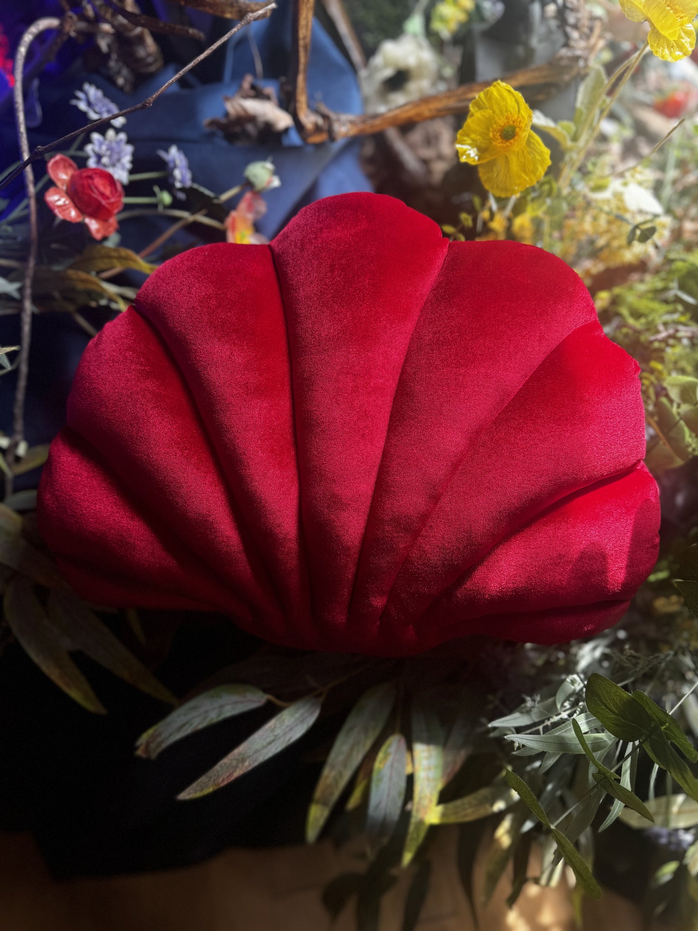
In this image, the depth of the thin stem at (35, 247) is roughly 0.627 m.
In this image, the depth of the green plant stem at (602, 114) is roughly 0.647 m.
In this image, the depth of the spot at pixel (633, 107) is roughly 0.907 m.
In this image, the depth of the narrow willow leaf at (424, 776) is roughly 0.634 m.
In this image, the depth of the red velvet shell pillow is roughly 0.527 m.
In this image, the depth of the yellow poppy flower at (503, 141) is roughly 0.576 m.
